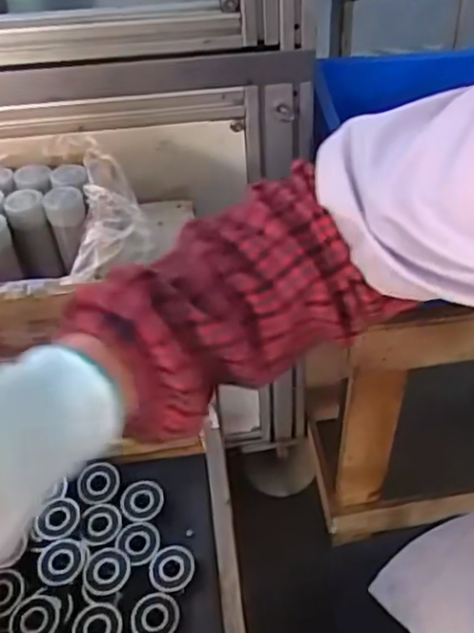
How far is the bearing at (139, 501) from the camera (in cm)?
49.4
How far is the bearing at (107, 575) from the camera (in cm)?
45.3
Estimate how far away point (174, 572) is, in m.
0.459
